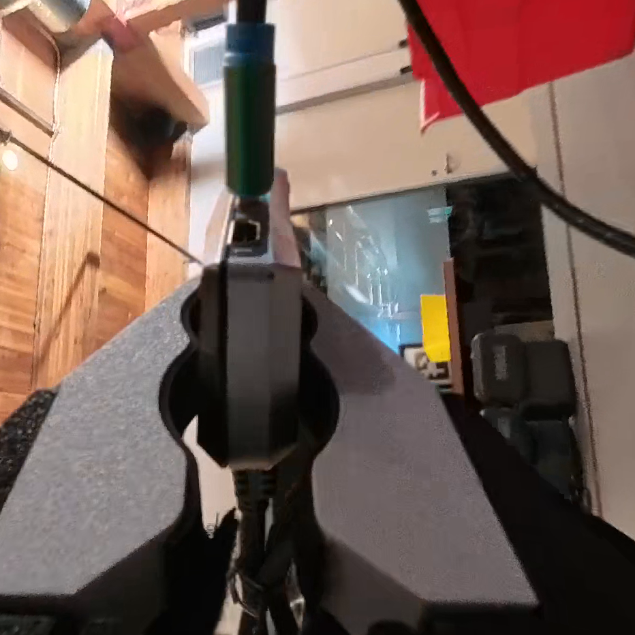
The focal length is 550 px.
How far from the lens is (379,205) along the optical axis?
175.06 inches

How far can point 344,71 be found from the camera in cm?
472.3

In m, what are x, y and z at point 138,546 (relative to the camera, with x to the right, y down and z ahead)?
(-0.023, 0.029, 0.065)

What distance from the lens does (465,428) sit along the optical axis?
91 mm

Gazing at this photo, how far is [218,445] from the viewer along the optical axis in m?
0.10

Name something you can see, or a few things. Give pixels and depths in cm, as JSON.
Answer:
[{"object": "black HDMI switch", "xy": [248, 363], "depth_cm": 9.5}]

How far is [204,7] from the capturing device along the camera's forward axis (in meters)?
3.75

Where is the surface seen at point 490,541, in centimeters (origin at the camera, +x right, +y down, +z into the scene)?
(2.1, 2.9, 7.2)

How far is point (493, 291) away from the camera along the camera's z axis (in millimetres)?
4145

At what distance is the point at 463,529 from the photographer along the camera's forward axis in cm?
7.3

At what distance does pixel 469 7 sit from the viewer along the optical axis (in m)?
0.28
